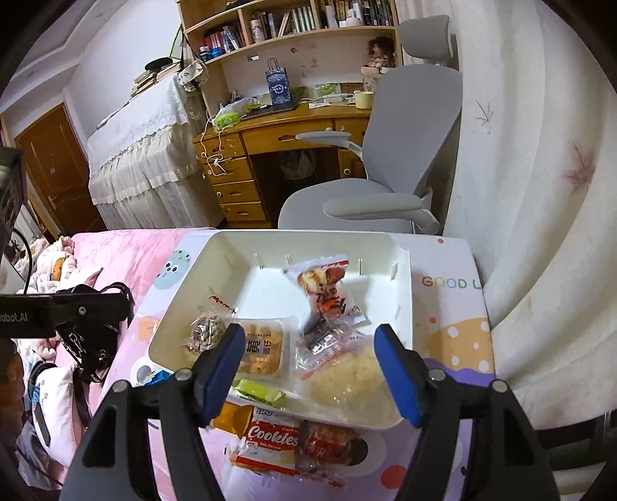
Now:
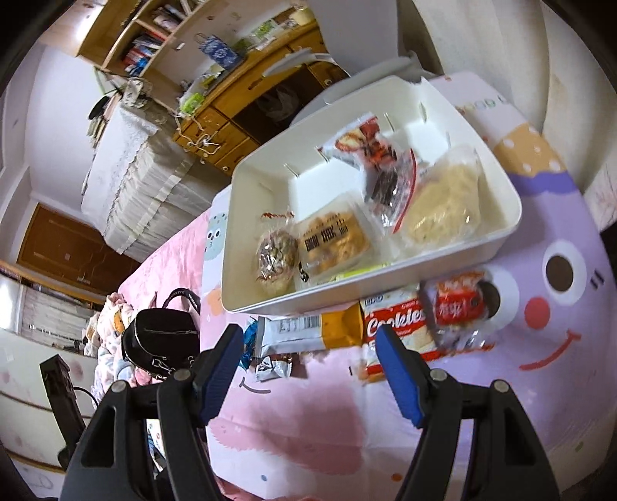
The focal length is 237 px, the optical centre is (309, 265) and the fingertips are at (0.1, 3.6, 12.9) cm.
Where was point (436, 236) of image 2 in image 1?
[327, 403]
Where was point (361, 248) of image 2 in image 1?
[272, 373]
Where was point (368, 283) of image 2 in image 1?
[260, 406]
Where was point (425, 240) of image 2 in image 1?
[317, 402]
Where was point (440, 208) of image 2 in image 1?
[338, 387]
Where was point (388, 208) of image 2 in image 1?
[310, 354]
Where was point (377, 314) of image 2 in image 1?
[261, 424]
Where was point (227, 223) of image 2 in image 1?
[185, 277]
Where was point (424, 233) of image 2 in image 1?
[319, 396]
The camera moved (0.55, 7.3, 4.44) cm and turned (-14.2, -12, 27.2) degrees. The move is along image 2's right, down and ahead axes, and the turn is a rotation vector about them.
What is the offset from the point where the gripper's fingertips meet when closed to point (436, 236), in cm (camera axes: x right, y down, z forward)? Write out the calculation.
Same point in image 1: (327, 403)
Lens distortion: too large to triangulate
Estimated depth ≈ 16.9 cm
Right of the camera ≈ 10.2 cm
Down from the camera ≈ -2.3 cm
Offset = (right, down, depth) − fingertips = (10.2, -2.3, 16.9) − (0.1, 3.6, 12.9) = (10.1, -5.9, 4.0) cm
Between the fingers? no
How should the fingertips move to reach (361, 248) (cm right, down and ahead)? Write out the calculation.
Same point in image 1: (272, 373)
Lens distortion: too large to triangulate
Estimated depth ≈ 23.9 cm
Right of the camera ≈ 5.4 cm
Down from the camera ≈ -1.7 cm
Offset = (right, down, depth) − fingertips = (5.4, -1.7, 23.9) − (0.1, 3.6, 12.9) = (5.3, -5.3, 11.0) cm
Between the fingers? no
